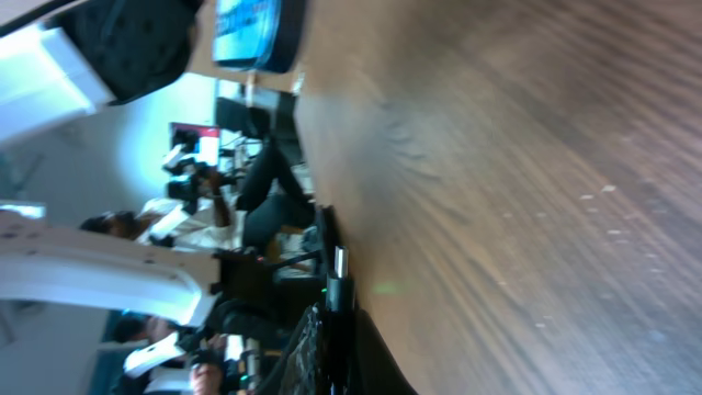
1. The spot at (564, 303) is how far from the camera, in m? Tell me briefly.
Maybe 0.176 m.
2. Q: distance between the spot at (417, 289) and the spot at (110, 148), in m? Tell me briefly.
Best guess: 3.969 m.
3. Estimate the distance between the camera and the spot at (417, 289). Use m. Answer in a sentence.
The camera is 0.298 m from the spot at (417, 289).
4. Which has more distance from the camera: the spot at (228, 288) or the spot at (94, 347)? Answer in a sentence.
The spot at (94, 347) is further.
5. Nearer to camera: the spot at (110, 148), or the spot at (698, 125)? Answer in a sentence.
The spot at (698, 125) is closer.
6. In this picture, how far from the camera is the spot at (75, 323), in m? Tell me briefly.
Estimated at 3.344 m.
